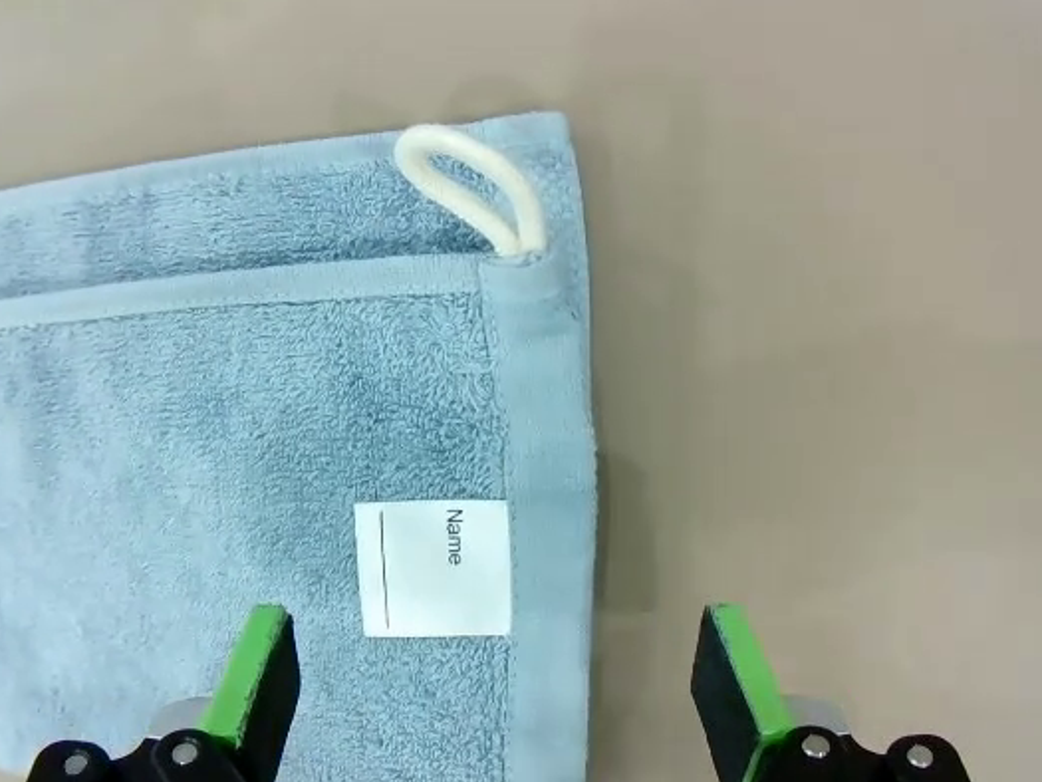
### Of the right or left border of the picture, which does the towel located at (x=201, y=463) sit away from?
A. right
B. left
A

### Which side edge of the image, right or left, would the towel located at (x=201, y=463) reach if pushed sideways along the longest route out?
A. right
B. left
A

